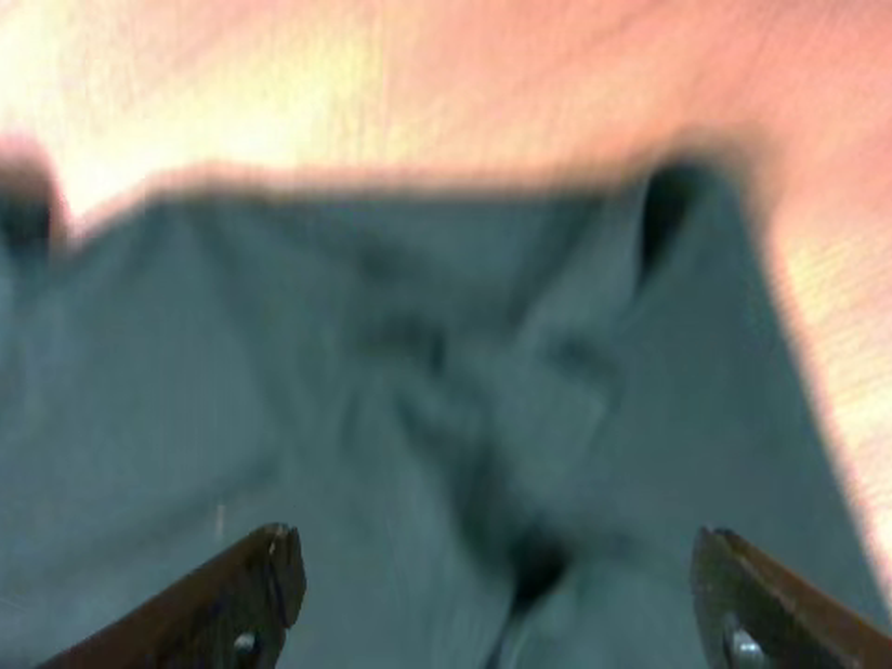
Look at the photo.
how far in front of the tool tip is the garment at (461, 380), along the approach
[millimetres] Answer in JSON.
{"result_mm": 181}

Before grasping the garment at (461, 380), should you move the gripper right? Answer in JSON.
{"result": false}

